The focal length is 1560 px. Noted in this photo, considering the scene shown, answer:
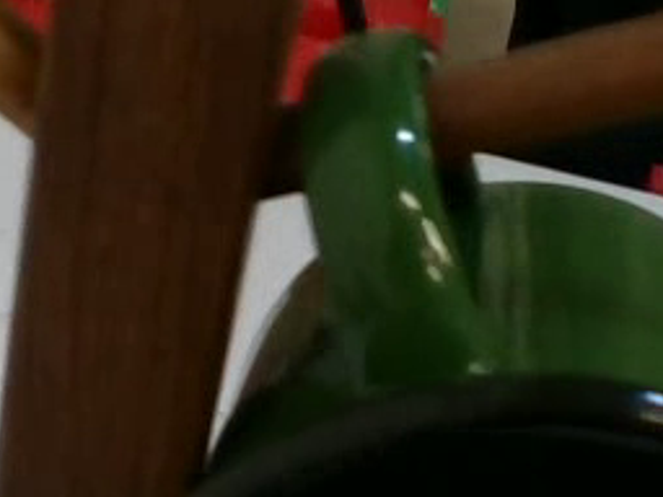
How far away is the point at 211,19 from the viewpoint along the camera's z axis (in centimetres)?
15.0

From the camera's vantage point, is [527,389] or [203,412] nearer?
[527,389]

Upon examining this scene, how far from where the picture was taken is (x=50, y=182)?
0.534ft

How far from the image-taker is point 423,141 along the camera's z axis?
0.16 m

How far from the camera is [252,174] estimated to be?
6.33 inches

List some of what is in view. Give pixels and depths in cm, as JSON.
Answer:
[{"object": "green mug", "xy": [604, 324], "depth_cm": 16.2}]

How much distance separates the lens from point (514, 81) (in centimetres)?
15.8

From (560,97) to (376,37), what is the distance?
2.4cm

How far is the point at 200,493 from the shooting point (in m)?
0.16

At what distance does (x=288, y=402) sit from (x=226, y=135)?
0.094 feet

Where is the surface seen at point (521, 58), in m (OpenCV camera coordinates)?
(0.019, -0.019, 0.160)

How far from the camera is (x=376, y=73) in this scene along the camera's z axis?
0.16 metres

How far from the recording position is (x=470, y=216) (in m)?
0.18

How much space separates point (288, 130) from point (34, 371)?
40 millimetres

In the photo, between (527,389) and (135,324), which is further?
(135,324)

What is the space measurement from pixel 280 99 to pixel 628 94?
35mm

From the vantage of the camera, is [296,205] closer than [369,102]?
No

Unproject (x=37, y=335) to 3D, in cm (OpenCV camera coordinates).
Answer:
(-3.2, 1.0, 17.4)
